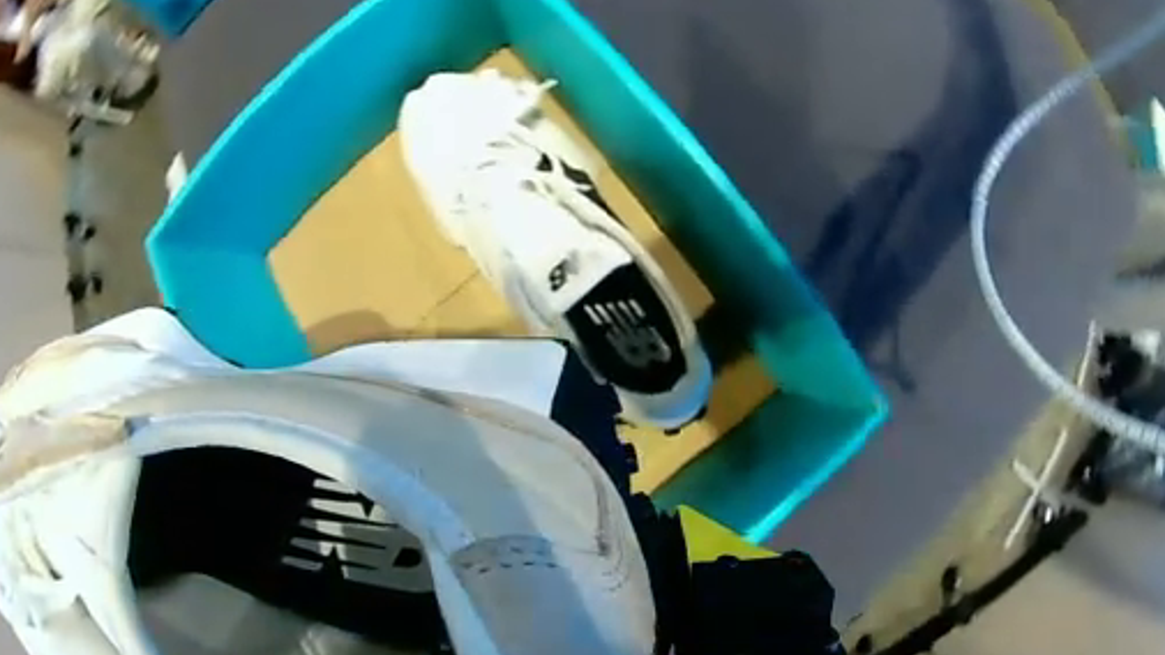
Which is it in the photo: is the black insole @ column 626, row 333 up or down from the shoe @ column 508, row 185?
down

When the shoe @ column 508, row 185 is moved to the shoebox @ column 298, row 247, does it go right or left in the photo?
left

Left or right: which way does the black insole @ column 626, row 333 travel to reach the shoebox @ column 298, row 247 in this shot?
left

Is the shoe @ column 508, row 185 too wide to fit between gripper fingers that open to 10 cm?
no

